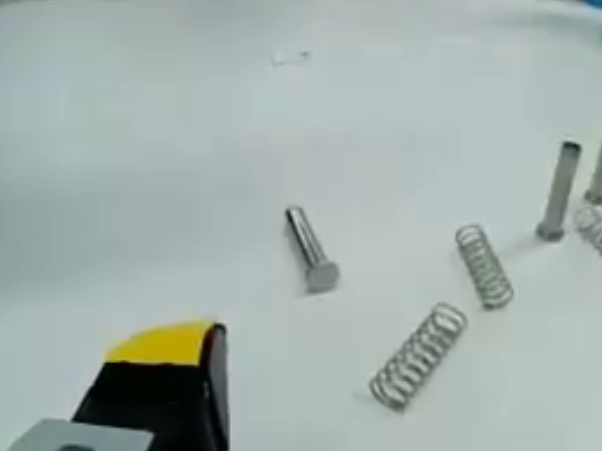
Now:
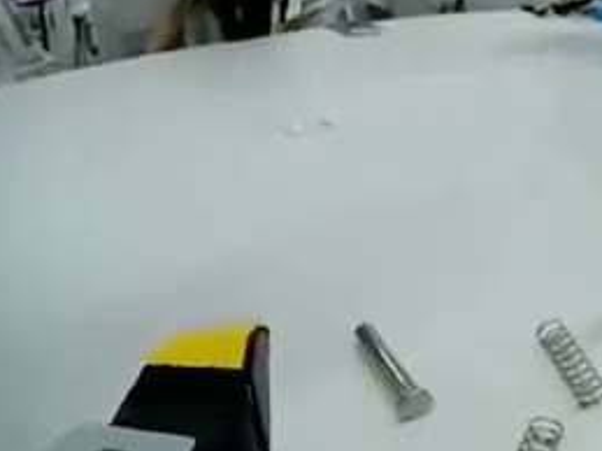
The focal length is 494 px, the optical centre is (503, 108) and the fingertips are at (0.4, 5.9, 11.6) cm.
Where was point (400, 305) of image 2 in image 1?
[333, 203]
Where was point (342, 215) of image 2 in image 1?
[301, 128]
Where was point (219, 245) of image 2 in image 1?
[183, 142]
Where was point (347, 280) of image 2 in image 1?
[291, 178]
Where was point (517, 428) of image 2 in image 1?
[418, 312]
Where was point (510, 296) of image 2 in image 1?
[439, 206]
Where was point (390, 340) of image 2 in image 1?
[314, 223]
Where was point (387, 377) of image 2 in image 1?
[302, 250]
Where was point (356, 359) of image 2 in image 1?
[280, 235]
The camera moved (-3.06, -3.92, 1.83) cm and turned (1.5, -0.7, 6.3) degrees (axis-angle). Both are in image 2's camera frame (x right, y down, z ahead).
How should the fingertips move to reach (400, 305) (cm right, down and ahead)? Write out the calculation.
In image 1: (333, 203)
Lens distortion: too large to triangulate
Depth ~ 25.8 cm
Right of the camera ~ -5.8 cm
Down from the camera ~ 11.1 cm
Offset = (right, down, depth) - fingertips = (-5.8, 11.1, 25.8) - (0.4, 5.9, 11.6) = (-6.2, 5.2, 14.2) cm
If I closed now, would that point be between the fingertips? no
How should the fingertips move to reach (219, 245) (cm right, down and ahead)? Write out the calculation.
In image 1: (183, 142)
Lens distortion: too large to triangulate
Depth ~ 29.0 cm
Right of the camera ~ -19.5 cm
Down from the camera ~ 9.4 cm
Offset = (right, down, depth) - fingertips = (-19.5, 9.4, 29.0) - (0.4, 5.9, 11.6) = (-19.9, 3.5, 17.4) cm
If I closed now, would that point be between the fingertips? no
